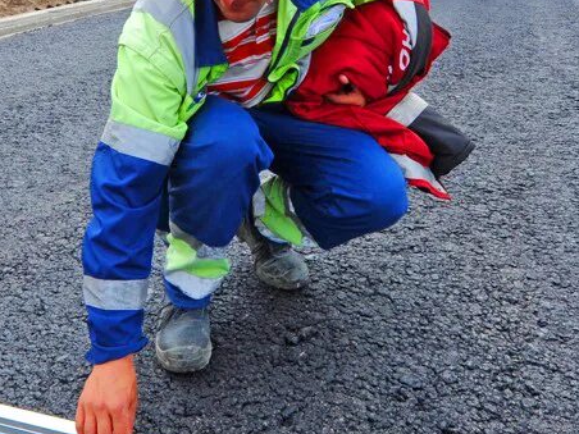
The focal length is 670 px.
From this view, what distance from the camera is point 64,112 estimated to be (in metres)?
3.78

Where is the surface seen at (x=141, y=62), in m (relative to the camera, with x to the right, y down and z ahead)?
(-0.29, -0.31, 1.36)

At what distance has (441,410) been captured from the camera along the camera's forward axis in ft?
4.99

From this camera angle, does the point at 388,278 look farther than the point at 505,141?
No

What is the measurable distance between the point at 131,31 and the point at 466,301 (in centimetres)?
115

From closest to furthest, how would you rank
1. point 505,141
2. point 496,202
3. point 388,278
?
point 388,278
point 496,202
point 505,141

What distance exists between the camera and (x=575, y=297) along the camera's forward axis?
1.85m

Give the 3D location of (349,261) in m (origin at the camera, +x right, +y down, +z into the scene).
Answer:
(0.20, 0.14, 2.18)

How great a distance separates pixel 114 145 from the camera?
4.34 ft

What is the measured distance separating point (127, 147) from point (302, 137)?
1.99ft

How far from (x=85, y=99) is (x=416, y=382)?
3.03 meters

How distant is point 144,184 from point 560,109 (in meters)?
2.69

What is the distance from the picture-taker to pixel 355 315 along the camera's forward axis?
6.21 feet

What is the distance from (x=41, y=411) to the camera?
161 cm

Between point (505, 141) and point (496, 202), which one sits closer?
point (496, 202)

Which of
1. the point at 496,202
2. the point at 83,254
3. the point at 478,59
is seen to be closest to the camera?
the point at 83,254

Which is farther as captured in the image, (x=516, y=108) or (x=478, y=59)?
(x=478, y=59)

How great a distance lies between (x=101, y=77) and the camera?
14.8 feet

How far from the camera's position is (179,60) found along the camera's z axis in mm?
1395

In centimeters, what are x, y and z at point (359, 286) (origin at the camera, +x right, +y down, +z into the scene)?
(21, 21, 203)

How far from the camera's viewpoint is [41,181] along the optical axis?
9.41ft

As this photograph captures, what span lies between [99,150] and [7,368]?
0.72m

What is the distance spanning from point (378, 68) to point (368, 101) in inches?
4.0
